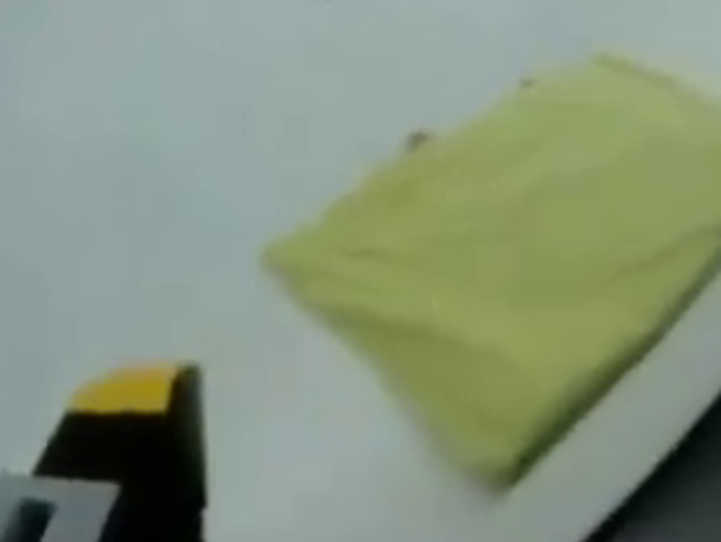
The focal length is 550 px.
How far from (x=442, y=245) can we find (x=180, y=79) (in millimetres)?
339

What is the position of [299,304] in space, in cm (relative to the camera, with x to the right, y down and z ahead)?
(-3.8, 2.1, 34.2)

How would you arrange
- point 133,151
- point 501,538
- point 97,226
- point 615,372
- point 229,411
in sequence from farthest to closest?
point 133,151, point 97,226, point 229,411, point 615,372, point 501,538

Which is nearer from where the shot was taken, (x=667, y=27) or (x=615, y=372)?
(x=615, y=372)

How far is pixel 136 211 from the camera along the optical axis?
0.41m

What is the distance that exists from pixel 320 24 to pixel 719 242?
0.45 meters

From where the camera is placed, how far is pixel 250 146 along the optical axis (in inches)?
17.35

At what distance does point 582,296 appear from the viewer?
30.5cm

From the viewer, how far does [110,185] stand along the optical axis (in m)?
0.43

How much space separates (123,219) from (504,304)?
11.48 inches

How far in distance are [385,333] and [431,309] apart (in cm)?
3.1

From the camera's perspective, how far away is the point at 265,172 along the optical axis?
1.375 ft

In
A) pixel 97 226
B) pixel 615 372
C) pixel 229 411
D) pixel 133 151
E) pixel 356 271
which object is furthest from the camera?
pixel 133 151

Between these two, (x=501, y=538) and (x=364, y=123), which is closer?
(x=501, y=538)

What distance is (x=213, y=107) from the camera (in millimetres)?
482

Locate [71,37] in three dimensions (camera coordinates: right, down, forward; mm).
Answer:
(-410, -270, 624)

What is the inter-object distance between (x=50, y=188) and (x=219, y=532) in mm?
333

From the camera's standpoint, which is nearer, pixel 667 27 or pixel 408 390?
pixel 408 390

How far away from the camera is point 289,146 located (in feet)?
1.43

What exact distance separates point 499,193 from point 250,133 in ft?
0.71

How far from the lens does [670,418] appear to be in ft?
0.84

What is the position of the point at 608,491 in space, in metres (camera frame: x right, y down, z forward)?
(0.113, 0.117, 0.244)

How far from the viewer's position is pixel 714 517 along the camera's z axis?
0.22 metres
